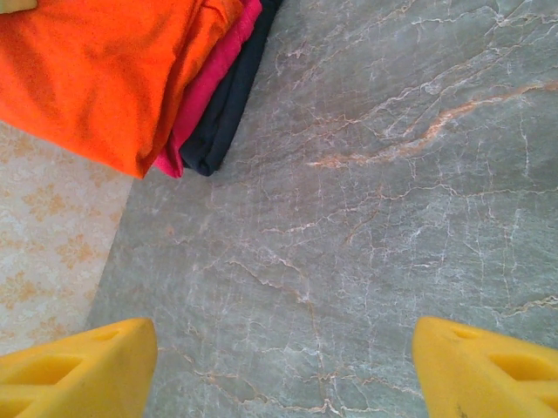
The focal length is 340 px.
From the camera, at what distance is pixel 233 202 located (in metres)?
0.329

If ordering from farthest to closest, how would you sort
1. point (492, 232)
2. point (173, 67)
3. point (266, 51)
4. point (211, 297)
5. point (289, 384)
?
point (266, 51)
point (211, 297)
point (173, 67)
point (289, 384)
point (492, 232)

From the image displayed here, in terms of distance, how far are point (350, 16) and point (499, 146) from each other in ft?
0.553

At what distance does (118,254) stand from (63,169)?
15.8 cm

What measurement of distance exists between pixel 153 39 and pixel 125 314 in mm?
337

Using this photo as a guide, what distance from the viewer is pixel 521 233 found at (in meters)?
0.159

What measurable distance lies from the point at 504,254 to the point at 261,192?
0.192 m

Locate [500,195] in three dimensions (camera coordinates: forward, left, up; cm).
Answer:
(17.0, -10.9, 0.5)

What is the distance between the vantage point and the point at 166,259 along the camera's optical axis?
396 millimetres

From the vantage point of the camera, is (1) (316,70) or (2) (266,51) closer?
(1) (316,70)

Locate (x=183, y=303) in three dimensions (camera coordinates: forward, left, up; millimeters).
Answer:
(350, 102, -100)

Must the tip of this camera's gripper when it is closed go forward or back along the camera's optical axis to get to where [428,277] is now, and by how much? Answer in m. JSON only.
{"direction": "forward", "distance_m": 0.092}

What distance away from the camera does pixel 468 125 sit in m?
0.188

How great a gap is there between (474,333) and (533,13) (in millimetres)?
187

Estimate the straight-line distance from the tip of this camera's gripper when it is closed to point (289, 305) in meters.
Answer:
0.161

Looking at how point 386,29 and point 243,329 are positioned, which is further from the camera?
point 243,329

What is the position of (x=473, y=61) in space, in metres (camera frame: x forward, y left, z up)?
(0.195, -0.110, 0.084)

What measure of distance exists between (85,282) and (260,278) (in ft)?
1.439

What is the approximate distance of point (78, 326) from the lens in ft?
1.910

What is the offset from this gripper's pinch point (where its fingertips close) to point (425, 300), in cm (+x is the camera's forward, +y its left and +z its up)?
(9.0, -7.7, -1.6)

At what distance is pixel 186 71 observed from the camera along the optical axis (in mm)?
301

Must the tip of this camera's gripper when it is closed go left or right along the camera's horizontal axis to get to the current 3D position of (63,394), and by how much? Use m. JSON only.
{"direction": "left", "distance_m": 0.038}

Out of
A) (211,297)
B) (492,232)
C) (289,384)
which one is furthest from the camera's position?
(211,297)

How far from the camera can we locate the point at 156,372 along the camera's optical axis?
356 mm

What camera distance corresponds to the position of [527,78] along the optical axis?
0.567 feet

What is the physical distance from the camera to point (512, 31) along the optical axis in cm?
18.4
